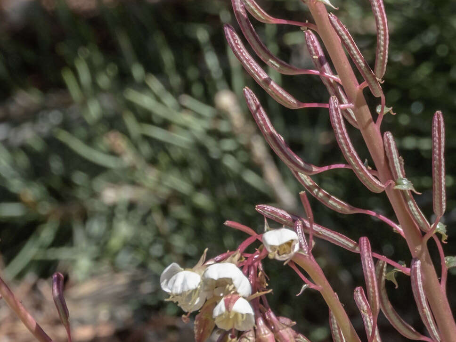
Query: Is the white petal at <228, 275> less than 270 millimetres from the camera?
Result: yes
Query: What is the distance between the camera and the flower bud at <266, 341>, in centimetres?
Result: About 17.6 centimetres from the camera.
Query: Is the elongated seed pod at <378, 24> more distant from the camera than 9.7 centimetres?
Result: yes
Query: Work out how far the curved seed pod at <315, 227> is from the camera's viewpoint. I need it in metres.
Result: Looks like 0.185 metres.
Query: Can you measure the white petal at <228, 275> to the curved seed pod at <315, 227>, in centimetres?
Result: 2.1 centimetres or so.
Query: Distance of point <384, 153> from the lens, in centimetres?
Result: Depth: 18.3 centimetres.
